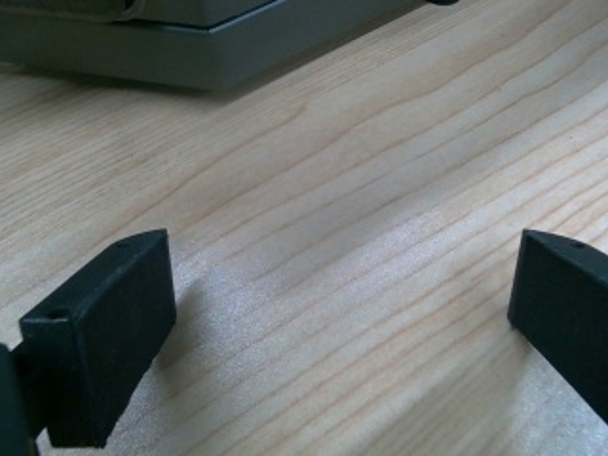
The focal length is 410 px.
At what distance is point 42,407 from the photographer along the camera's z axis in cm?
6.1

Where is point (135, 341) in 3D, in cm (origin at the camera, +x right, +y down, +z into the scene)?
(-3.2, 2.2, 7.8)

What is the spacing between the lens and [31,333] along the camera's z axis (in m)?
0.06

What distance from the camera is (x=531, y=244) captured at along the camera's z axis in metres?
0.09

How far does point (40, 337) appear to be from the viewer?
0.06 m

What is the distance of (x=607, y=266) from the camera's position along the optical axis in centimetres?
7.6

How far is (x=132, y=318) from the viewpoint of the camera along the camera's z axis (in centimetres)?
7.7

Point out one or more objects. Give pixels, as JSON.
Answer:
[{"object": "wooden table", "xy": [354, 171]}]

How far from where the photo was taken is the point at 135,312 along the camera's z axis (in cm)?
7.8

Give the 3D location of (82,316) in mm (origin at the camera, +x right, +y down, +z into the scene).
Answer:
(-33, 13, 61)

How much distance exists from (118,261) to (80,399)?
2.4 cm

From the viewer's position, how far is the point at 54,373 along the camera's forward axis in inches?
2.43
